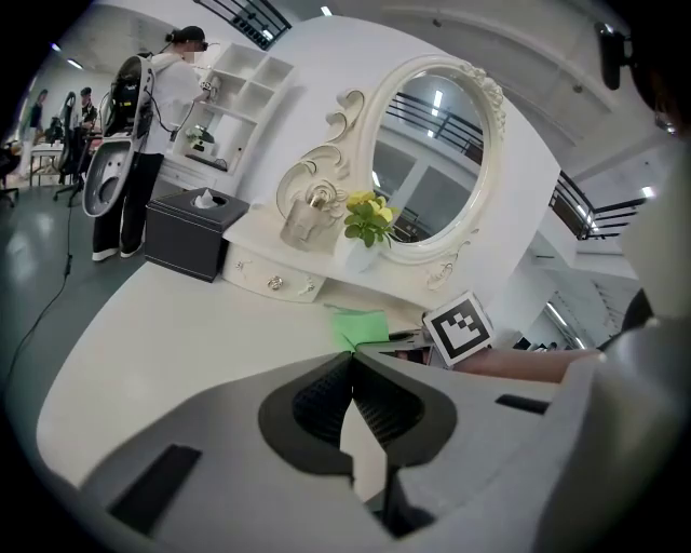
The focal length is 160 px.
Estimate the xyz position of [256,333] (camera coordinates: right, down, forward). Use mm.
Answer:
(-123, 82, 197)

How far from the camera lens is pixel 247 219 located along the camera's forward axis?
0.265 m

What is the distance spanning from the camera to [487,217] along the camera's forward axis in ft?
1.633

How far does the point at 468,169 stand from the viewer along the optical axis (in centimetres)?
213.6

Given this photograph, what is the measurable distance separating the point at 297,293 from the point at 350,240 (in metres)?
0.136

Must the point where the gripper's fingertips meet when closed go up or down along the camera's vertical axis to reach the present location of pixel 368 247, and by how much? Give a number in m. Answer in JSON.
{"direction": "up", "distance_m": 0.097}

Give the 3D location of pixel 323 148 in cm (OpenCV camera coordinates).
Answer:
(-4.6, -24.1, 26.8)

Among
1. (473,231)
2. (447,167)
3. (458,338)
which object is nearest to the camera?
(458,338)

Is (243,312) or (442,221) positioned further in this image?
(442,221)

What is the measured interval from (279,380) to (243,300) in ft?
0.697

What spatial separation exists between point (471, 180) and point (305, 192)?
3.254m

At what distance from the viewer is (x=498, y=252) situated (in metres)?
0.608

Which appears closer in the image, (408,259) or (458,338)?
(458,338)

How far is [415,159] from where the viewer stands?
2.492 meters

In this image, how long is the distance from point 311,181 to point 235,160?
142.9 cm

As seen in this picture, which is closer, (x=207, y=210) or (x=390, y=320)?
(x=207, y=210)

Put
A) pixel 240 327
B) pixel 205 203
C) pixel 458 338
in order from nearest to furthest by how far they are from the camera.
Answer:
pixel 458 338, pixel 240 327, pixel 205 203

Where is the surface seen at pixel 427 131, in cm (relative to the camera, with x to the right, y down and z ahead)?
(157.1, -280.3, 241.1)

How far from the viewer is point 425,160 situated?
7.957ft

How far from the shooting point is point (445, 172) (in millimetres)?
2364

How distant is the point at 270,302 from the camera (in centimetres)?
26.1

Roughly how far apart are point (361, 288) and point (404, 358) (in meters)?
0.308

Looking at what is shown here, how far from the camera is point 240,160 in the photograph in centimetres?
108.5

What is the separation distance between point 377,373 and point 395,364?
0.014m

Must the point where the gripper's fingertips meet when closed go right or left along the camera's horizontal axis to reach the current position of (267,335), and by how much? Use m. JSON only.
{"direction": "left", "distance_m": 0.119}

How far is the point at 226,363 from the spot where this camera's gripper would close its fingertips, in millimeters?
151

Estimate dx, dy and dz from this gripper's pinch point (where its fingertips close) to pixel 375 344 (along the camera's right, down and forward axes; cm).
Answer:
(3.5, 5.4, 12.4)
